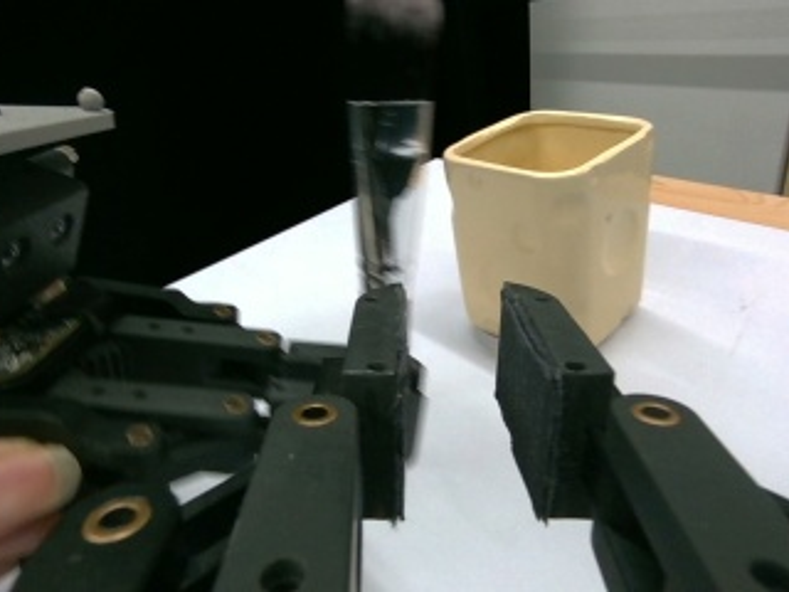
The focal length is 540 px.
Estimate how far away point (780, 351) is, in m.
0.266
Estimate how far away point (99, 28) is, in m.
0.775
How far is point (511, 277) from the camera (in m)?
0.268
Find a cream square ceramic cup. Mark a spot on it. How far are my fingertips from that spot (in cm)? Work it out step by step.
Where the fingertips would meet: at (448, 326), depth ≈ 11.2 cm
Cream square ceramic cup: at (538, 154), depth ≈ 30.8 cm
Forward = object depth − fingertip depth = 30.8 − 11.2 = 19.6 cm
Right of the fingertips ≈ 6.8 cm
Down from the fingertips ≈ -8.8 cm
Total distance = √(forward² + right² + down²) = √(19.6² + 6.8² + (-8.8)²) = 22.5 cm
